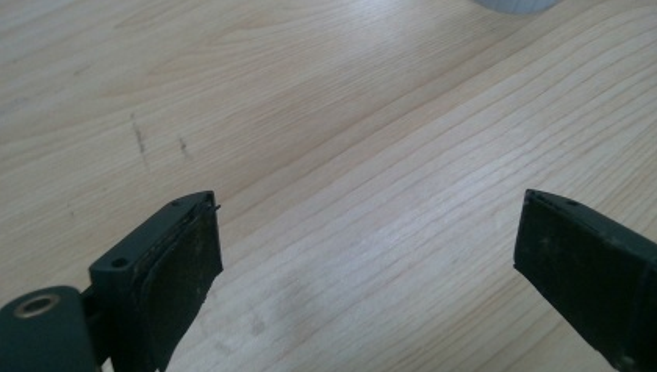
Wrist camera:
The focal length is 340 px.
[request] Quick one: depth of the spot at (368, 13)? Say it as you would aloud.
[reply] twenty-one centimetres
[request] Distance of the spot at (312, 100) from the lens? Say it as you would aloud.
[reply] eighteen centimetres
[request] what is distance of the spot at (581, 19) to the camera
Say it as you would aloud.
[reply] nineteen centimetres
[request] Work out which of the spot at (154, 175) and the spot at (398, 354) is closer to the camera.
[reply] the spot at (398, 354)
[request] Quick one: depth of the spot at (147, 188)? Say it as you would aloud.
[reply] seventeen centimetres
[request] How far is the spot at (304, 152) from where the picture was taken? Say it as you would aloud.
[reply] seventeen centimetres
